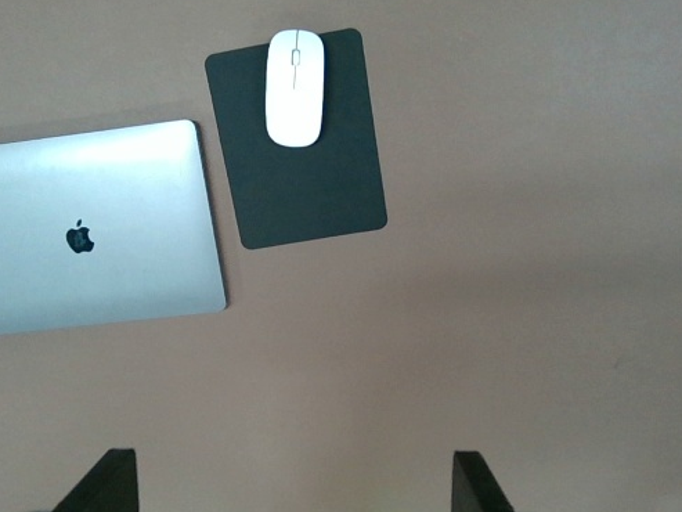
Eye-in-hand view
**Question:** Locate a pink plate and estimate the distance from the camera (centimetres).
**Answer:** I can't see the pink plate here.

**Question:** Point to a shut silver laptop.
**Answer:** (76,226)

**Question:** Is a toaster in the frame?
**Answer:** Nope

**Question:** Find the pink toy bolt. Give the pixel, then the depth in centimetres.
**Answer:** I don't see any pink toy bolt in this image.

